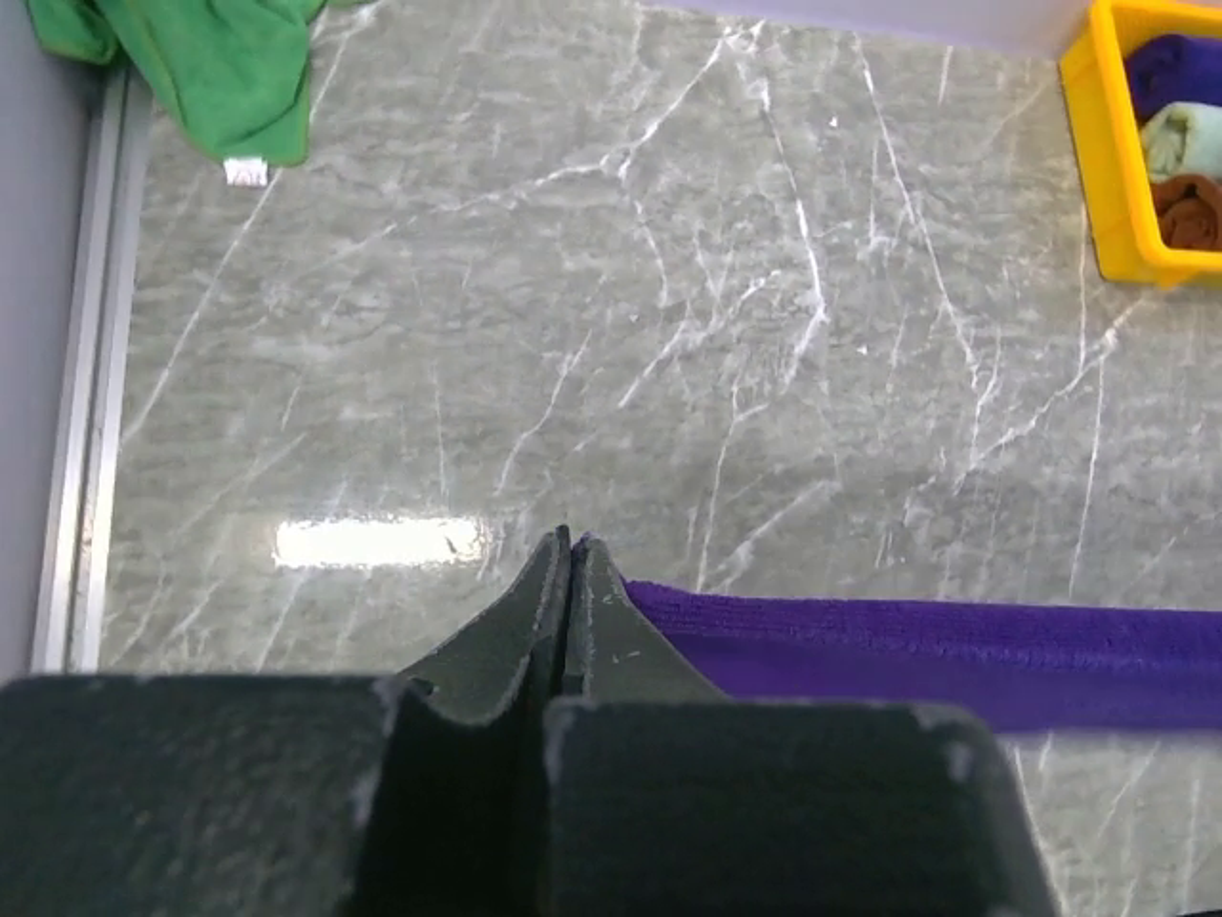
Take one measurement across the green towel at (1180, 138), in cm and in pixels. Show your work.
True span ≈ 5.8 cm
Endpoints: (1180, 104), (1180, 174)
Span in the image = 174 - 104 = 70 px
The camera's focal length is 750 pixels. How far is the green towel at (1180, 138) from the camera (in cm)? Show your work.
Depth = focal length × true span / span in the image = 750 × 5.8 / 70 = 62.1 cm
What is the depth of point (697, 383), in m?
0.529
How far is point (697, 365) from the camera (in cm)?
53.2
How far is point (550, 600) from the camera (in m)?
0.107
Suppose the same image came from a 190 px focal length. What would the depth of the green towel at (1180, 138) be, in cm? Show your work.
Depth = focal length × true span / span in the image = 190 × 5.8 / 70 = 15.7 cm
